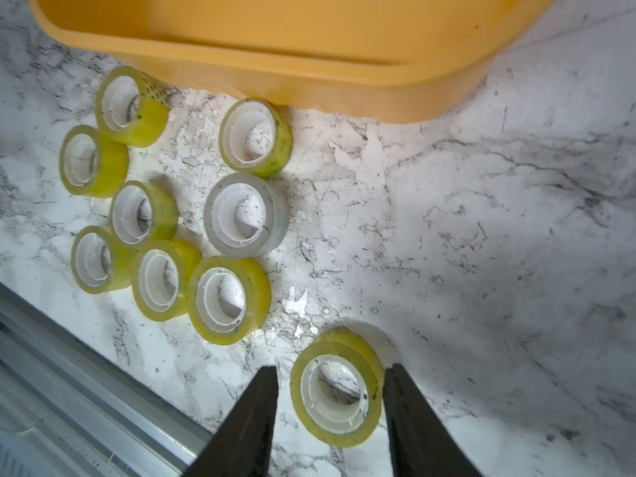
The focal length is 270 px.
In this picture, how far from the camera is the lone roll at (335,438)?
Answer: Approx. 134 mm.
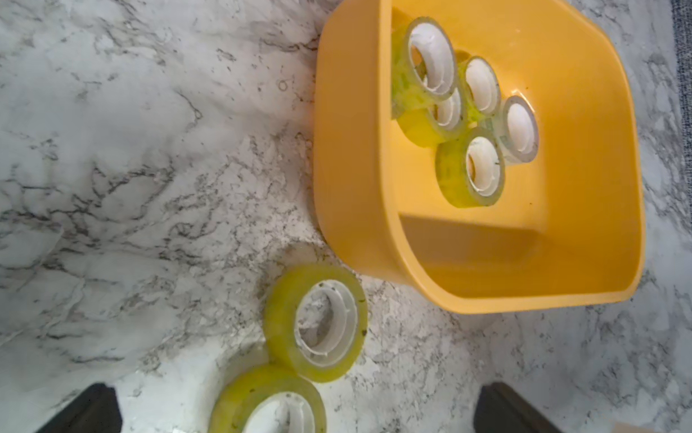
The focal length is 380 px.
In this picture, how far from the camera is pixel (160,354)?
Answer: Approx. 139 mm.
